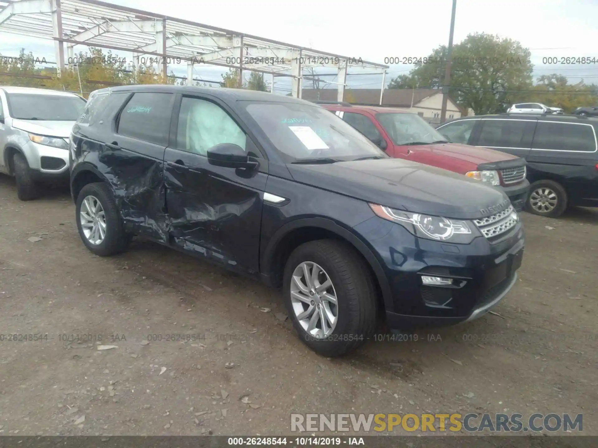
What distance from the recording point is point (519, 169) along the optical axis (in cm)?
673

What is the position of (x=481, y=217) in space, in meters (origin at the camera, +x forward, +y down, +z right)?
(3.03, -0.04, 1.21)

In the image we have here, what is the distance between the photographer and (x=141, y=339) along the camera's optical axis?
3.46m

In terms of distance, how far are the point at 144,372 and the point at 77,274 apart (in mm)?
2010

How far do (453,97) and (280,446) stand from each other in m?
66.0

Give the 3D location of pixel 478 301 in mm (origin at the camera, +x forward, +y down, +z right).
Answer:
(2990, 511, 1177)

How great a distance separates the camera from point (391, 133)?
680cm

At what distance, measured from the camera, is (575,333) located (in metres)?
3.82

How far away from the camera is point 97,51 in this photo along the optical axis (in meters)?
19.3

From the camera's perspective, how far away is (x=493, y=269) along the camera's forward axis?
296 centimetres

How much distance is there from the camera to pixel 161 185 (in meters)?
4.14

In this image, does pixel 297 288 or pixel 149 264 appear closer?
pixel 297 288

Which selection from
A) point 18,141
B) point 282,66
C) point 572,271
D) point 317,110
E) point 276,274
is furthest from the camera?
point 282,66

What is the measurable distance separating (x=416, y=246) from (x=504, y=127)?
6864 millimetres

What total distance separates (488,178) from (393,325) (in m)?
3.87

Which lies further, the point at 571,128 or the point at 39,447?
the point at 571,128

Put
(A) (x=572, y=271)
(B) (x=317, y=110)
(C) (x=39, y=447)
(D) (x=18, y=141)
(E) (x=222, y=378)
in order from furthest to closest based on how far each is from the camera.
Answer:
1. (D) (x=18, y=141)
2. (A) (x=572, y=271)
3. (B) (x=317, y=110)
4. (E) (x=222, y=378)
5. (C) (x=39, y=447)

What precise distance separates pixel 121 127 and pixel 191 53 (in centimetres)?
2015

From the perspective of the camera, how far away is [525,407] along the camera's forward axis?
285cm

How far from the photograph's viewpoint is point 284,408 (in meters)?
2.76

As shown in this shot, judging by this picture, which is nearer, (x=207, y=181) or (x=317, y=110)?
(x=207, y=181)

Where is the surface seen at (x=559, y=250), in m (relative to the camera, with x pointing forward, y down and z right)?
(6.12, 0.36, 3.50)

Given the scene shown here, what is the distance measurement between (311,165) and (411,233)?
3.21 ft
